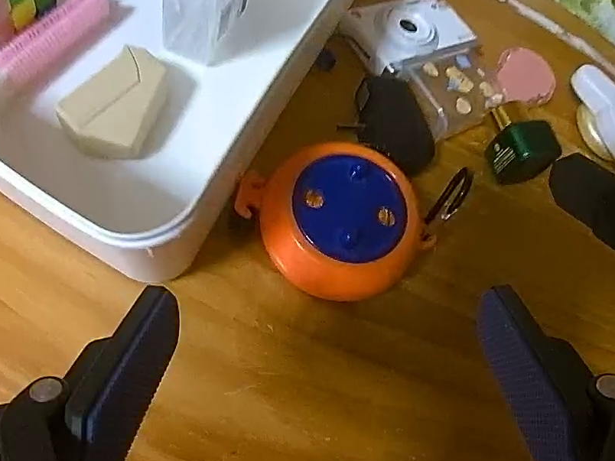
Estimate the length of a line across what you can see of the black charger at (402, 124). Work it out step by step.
True span ≈ 5.7 cm
Edges: (356, 91), (435, 147)
Span in the image = √((435 - 356)² + (147 - 91)²) = 97 px
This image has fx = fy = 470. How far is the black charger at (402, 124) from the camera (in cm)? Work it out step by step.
Distance from the camera = focal length · true span / span in the image = 470 · 5.7 / 97 = 27.6 cm
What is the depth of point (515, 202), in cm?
28.2
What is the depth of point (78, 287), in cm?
19.6
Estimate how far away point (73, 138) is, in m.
0.214
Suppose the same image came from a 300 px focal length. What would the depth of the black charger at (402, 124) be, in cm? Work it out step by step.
Distance from the camera = focal length · true span / span in the image = 300 · 5.7 / 97 = 17.6 cm
